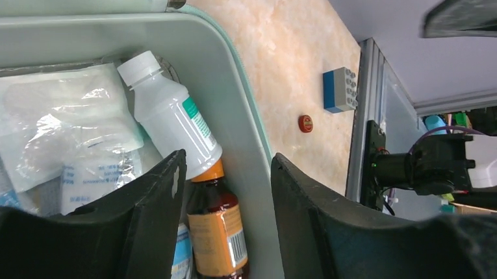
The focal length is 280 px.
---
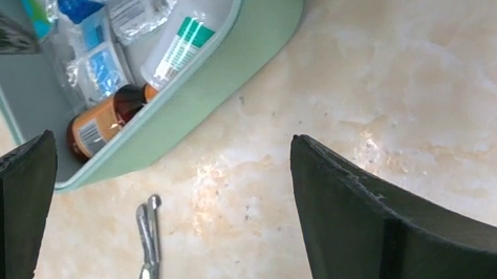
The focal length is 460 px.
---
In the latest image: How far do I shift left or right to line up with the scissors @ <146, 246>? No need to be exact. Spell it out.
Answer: left: twenty-eight millimetres
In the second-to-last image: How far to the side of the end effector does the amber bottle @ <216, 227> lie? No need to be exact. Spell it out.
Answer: left: eight millimetres
